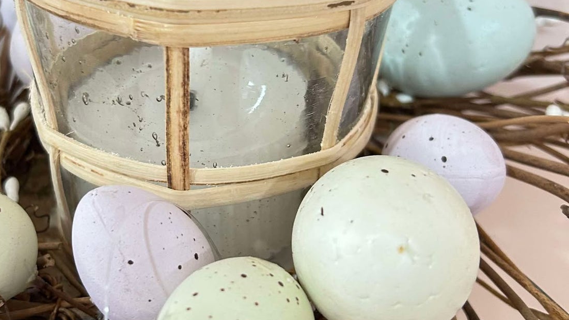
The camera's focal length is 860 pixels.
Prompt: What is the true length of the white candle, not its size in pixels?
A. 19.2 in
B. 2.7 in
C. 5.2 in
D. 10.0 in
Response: B.

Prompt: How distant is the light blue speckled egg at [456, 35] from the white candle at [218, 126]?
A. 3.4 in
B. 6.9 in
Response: A.

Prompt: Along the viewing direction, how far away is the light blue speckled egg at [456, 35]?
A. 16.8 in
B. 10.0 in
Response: B.

